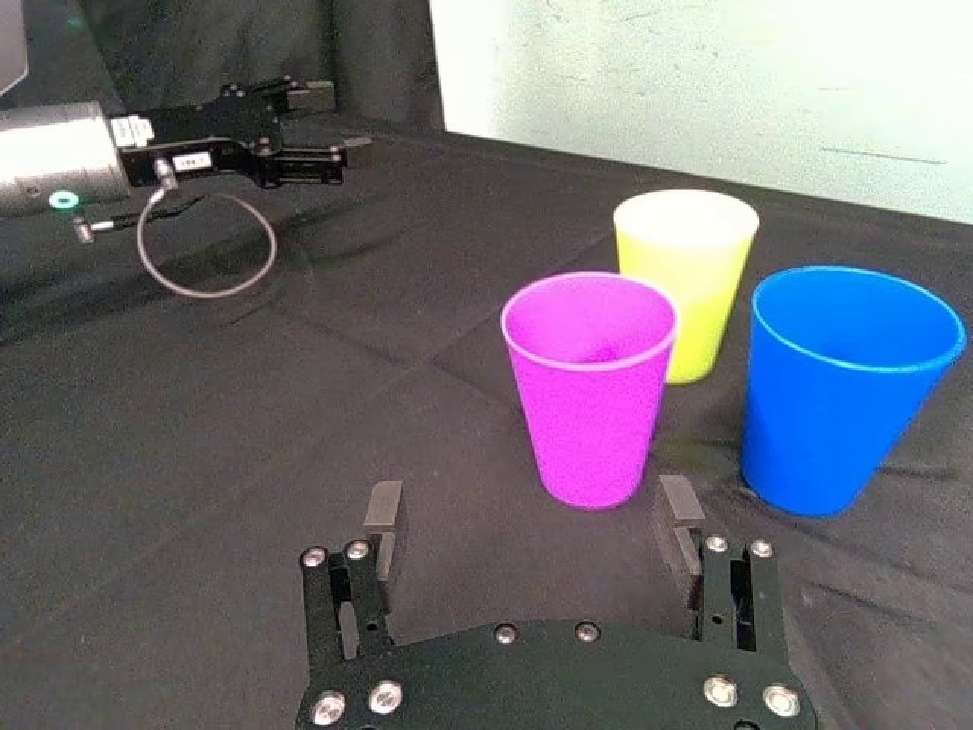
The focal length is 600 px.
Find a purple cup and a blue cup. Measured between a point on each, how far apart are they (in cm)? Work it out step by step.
Purple cup: at (589, 335), depth: about 25.3 cm
Blue cup: at (853, 345), depth: about 23.4 cm
Difference in the image plane: about 10.1 cm
Depth difference = 25.3 - 23.4 = 1.9 cm
Total distance = sqrt(difference in the image plane^2 + depth difference^2) = sqrt(10.1^2 + 1.9^2) = 10.3 cm
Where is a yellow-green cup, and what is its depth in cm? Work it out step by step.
Pixel: (666, 257)
Edge pixels: (619, 263), (733, 300)
Apparent size = sqrt((733 - 619)^2 + (300 - 263)^2) = 120 px
Actual size: about 5.5 cm
Distance = focal length * actual size / apparent size = 600 * 5.5 / 120 = 27.5 cm
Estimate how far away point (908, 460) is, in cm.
25.3
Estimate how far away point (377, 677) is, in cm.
11.5
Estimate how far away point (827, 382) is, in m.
0.186
